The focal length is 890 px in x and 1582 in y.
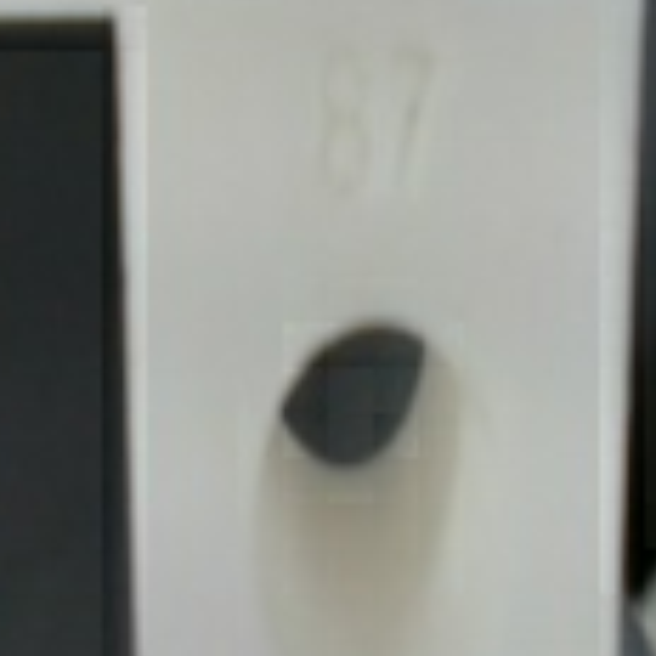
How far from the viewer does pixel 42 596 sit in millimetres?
152

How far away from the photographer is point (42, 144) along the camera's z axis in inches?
5.54

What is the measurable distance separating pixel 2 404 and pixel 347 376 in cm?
5.7

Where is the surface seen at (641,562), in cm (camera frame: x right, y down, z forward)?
(5.4, 2.3, 15.7)

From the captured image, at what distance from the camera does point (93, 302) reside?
0.145 meters

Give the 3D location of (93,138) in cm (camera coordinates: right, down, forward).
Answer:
(-3.7, -1.7, 14.1)

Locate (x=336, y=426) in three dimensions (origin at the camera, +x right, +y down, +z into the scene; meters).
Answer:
(0.001, 0.009, 0.150)

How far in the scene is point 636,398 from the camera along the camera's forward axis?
0.500 ft

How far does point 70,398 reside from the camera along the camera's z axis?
0.483 feet

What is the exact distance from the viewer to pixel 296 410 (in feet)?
0.488

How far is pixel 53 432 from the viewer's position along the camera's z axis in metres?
0.148

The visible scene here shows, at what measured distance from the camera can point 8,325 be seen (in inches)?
5.70

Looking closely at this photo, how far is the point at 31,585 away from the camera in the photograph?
0.498ft
